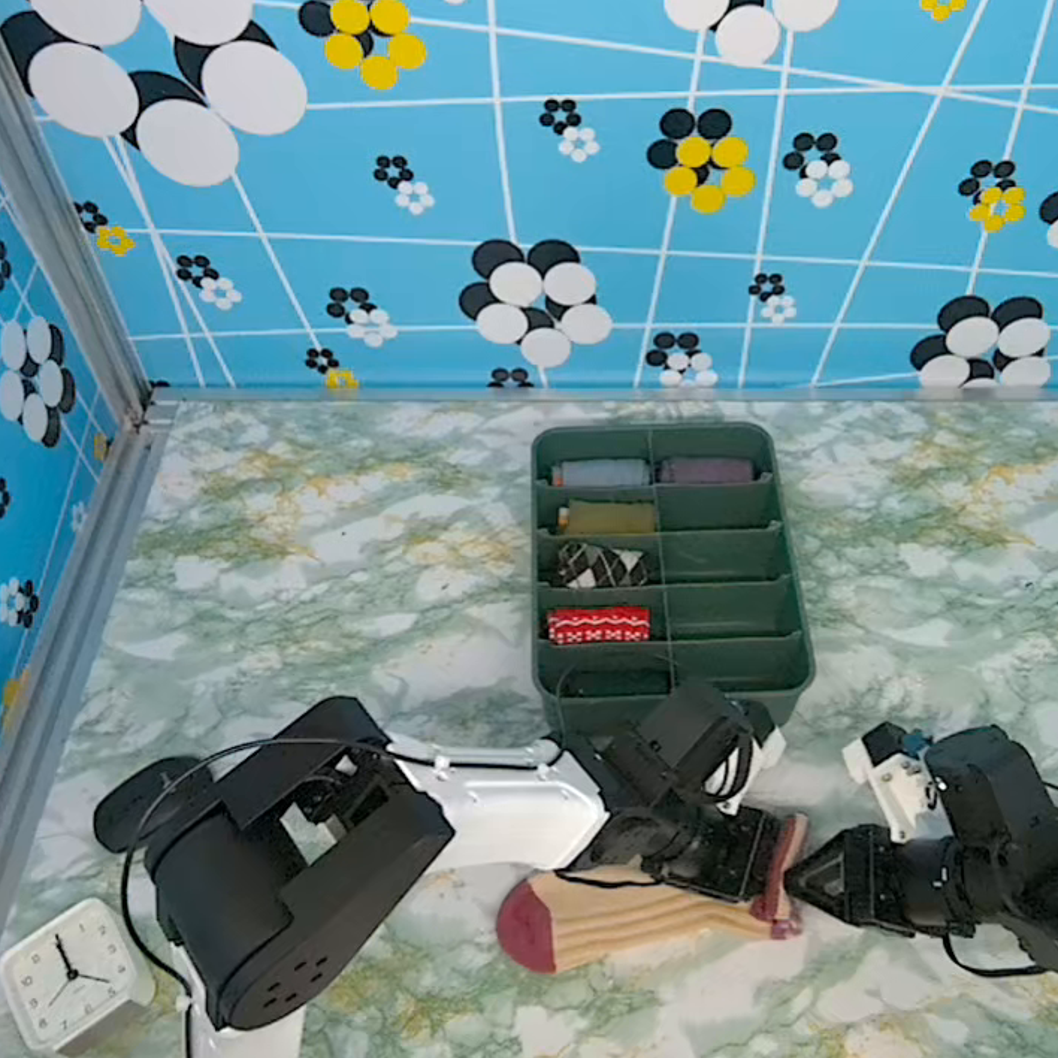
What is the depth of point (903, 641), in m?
1.026
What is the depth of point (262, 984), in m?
0.468
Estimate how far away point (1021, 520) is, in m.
1.116
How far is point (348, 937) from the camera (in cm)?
49.4
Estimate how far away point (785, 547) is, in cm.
99.9
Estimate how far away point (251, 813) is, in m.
0.505
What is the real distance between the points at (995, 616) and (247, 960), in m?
0.785
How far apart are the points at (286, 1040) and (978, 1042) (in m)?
0.513
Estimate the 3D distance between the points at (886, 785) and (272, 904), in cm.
49.7
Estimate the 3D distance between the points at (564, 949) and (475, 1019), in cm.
8.2
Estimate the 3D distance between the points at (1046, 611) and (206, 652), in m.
0.793
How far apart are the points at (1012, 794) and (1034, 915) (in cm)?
7.1
